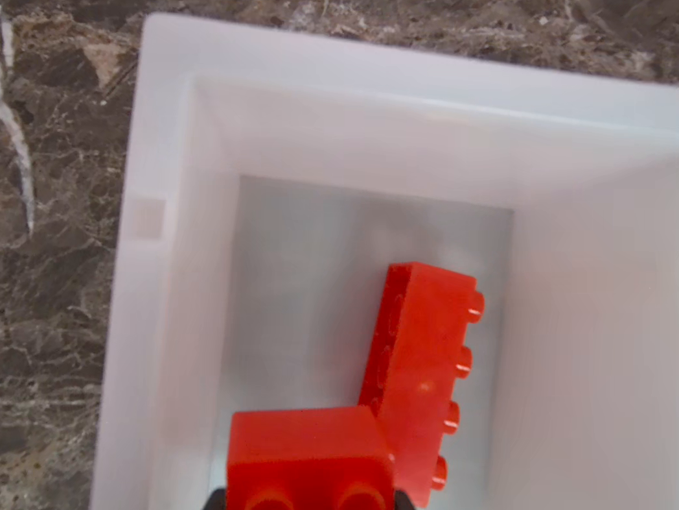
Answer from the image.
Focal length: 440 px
**Question:** Need to know if the long red brick at column 425, row 375 is further from the camera than the short red brick at column 308, row 456. Yes or no?
**Answer:** Yes

**Question:** Need to know if the surface at column 313, row 339 is further from the camera than the surface at column 437, row 106. Yes or no?
**Answer:** Yes

**Question:** Need to know if the surface at column 639, row 206 is further from the camera than the surface at column 278, row 403. Yes or no?
**Answer:** No

